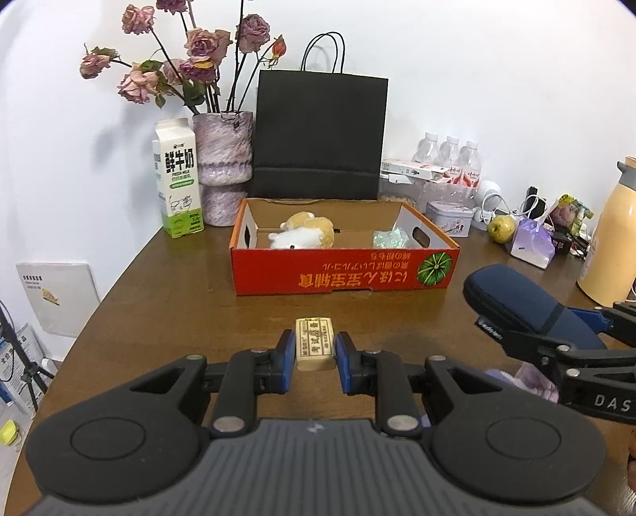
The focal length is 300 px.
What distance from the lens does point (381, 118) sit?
0.519 metres

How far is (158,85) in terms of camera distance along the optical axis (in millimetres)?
405

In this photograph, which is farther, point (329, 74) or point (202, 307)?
point (329, 74)

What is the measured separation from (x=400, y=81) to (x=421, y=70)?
0.067 metres

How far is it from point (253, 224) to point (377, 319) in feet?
1.039

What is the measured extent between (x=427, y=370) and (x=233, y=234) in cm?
34.5

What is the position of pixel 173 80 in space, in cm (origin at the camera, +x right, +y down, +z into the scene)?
(-28.9, -37.4, 46.6)

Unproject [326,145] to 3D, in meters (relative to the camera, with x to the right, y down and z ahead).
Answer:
(0.020, -0.235, 0.548)

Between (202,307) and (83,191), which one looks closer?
(202,307)

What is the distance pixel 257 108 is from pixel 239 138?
2.69 inches

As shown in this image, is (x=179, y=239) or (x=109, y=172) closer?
(x=179, y=239)

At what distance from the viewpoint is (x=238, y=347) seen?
31.1 cm

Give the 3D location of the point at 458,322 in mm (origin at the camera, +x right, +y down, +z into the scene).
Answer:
(192, 78, 365)

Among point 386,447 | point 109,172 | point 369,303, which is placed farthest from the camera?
point 109,172

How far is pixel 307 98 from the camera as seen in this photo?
0.504 meters

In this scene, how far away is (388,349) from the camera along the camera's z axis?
32.0 centimetres

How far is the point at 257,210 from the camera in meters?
0.566

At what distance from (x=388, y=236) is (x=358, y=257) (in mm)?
110

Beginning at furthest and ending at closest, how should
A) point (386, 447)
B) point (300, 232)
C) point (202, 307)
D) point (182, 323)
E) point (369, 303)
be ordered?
1. point (300, 232)
2. point (369, 303)
3. point (202, 307)
4. point (182, 323)
5. point (386, 447)

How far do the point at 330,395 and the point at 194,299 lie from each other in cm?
22.7

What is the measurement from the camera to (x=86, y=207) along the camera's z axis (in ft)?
2.121

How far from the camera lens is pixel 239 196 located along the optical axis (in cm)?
59.5

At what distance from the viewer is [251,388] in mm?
75
